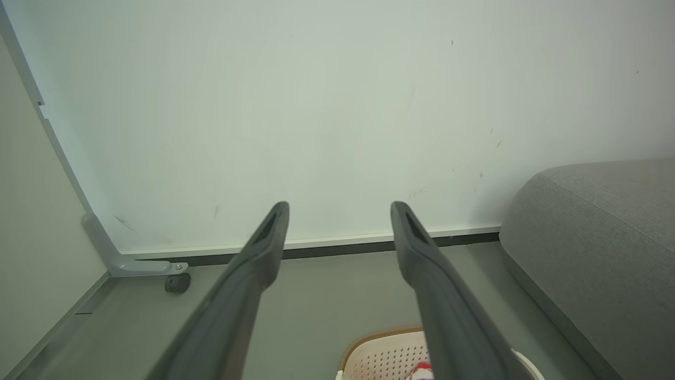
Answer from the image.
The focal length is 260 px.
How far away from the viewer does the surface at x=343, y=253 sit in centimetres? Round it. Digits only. 83
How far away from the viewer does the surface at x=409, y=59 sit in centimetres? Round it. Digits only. 58
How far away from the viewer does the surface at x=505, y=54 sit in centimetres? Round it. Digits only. 59
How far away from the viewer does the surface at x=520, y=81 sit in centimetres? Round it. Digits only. 62
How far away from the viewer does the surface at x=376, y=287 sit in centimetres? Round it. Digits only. 72
